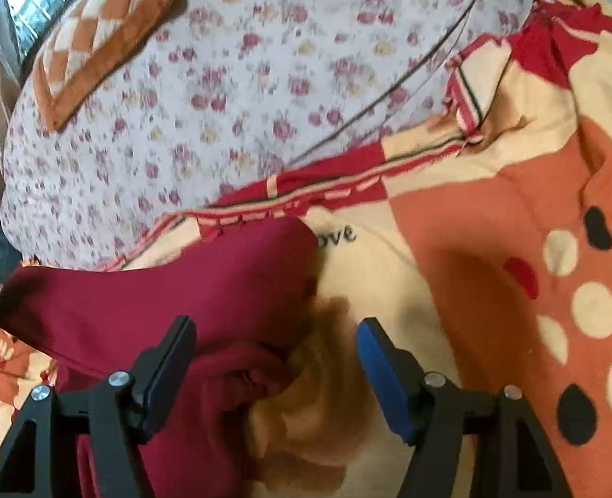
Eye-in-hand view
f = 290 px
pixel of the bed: column 492, row 284
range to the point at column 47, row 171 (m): 0.449
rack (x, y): not in the image
